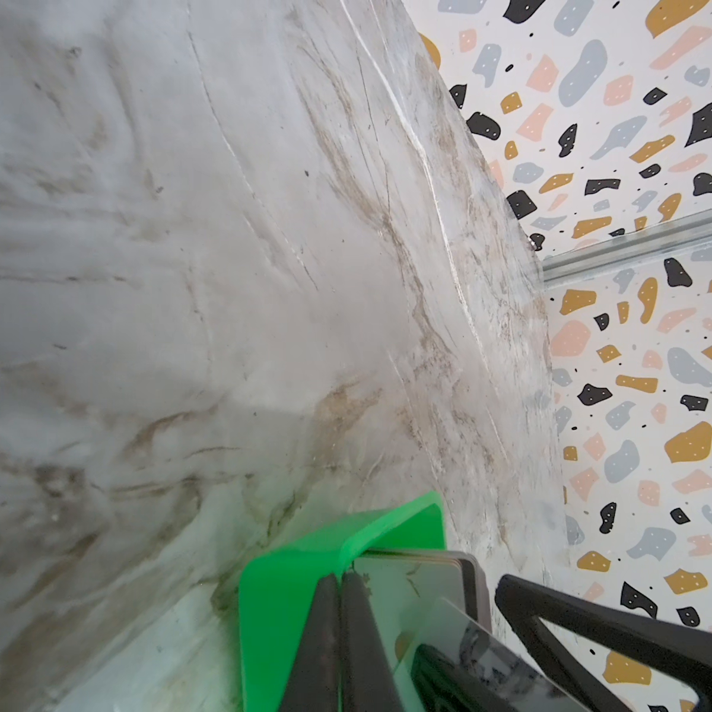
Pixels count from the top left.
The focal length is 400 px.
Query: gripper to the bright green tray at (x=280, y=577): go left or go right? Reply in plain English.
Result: Left, as far as I can tell.
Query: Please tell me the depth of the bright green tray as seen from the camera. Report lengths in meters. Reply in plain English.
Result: Around 0.116 m.
